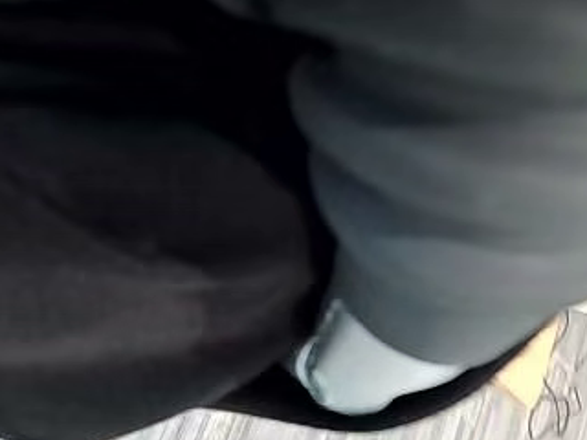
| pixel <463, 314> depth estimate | 9.8 centimetres |
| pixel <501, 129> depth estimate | 7.6 centimetres |
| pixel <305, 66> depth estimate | 8.7 centimetres |
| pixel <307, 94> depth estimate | 8.6 centimetres |
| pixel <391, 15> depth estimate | 6.9 centimetres |
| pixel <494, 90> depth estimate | 7.2 centimetres |
